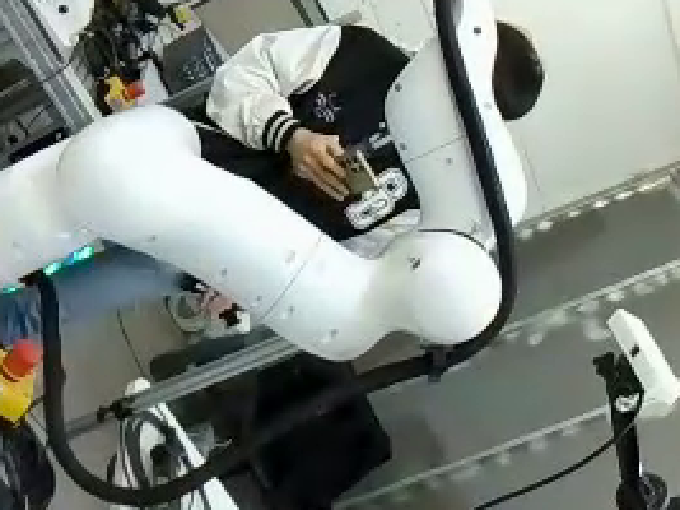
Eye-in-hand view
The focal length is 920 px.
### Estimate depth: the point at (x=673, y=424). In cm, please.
312.4 cm

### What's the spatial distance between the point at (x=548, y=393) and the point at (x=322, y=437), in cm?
95.6 cm

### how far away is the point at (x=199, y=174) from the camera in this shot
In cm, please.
85.5 cm

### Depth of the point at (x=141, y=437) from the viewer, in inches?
48.3 in

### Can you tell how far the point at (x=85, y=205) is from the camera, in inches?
32.7 in

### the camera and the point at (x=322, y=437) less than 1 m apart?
No

